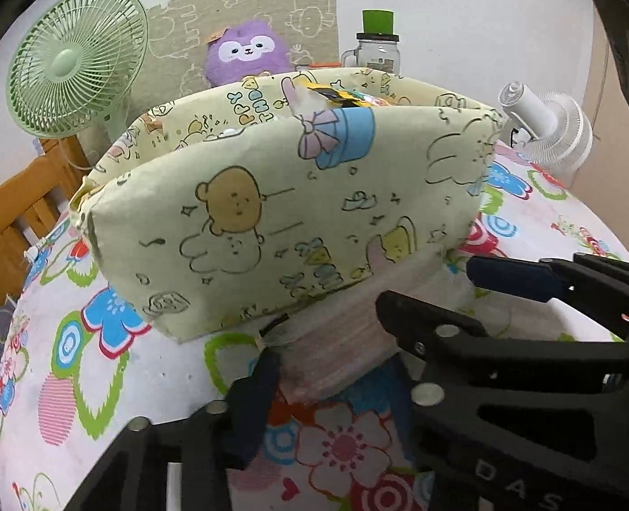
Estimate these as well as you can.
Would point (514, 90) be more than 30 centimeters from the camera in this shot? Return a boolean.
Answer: true
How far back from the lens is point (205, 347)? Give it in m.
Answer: roughly 0.134 meters
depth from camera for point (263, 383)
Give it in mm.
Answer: roughly 84 millimeters
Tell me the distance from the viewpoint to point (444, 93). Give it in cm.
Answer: roughly 13.1 centimeters
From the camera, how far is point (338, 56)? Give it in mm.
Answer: roughly 458 millimeters
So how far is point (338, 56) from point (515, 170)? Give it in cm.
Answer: roughly 41.3 centimeters
